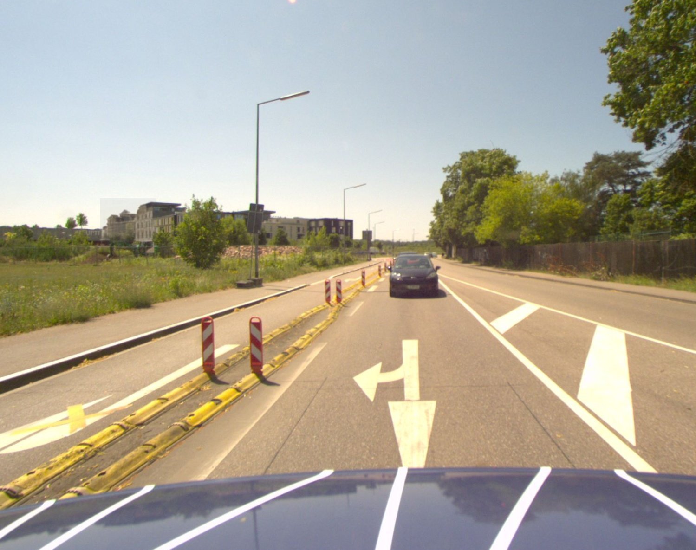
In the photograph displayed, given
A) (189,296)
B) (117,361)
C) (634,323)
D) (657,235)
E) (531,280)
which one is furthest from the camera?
(657,235)

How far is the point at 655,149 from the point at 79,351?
89.9ft

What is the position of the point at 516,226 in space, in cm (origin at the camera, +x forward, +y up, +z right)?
(3508, 422, 1490)

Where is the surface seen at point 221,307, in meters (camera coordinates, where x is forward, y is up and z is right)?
(13.12, -0.92, -3.58)

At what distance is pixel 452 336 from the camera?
328 inches

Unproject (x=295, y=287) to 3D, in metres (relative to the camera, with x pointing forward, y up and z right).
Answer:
(19.74, -0.53, -2.19)

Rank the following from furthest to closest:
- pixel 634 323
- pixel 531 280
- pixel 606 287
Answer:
pixel 531 280 > pixel 606 287 > pixel 634 323

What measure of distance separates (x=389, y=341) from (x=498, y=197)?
30269 millimetres

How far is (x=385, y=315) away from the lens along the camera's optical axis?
36.2 ft

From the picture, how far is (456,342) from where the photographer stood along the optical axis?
7785 mm

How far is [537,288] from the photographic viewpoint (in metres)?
19.1

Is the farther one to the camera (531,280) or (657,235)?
(657,235)

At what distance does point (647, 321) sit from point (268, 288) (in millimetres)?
14464

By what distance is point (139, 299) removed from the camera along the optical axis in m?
11.9

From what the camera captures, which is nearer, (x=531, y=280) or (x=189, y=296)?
(x=189, y=296)

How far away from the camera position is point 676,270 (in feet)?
51.1

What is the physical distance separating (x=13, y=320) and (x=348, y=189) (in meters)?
38.1

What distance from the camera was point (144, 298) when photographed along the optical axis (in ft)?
39.6

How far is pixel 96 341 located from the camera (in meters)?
8.46

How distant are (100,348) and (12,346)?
160 centimetres

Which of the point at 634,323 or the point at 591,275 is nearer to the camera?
the point at 634,323

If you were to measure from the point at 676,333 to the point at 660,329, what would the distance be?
18.2 inches

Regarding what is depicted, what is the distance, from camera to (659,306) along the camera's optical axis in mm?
12353
